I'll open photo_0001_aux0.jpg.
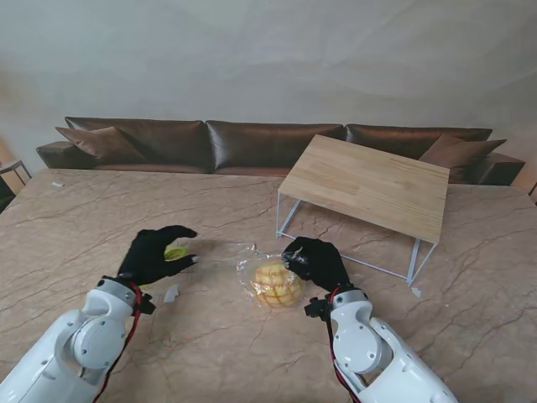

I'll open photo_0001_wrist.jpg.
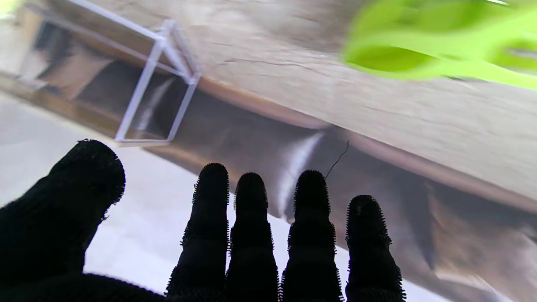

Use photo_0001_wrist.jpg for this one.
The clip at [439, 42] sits 12.7 centimeters from the camera.
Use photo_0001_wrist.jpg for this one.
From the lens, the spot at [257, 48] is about 29.8 centimeters away.
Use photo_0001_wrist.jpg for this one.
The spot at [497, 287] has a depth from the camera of 39.8 centimeters.
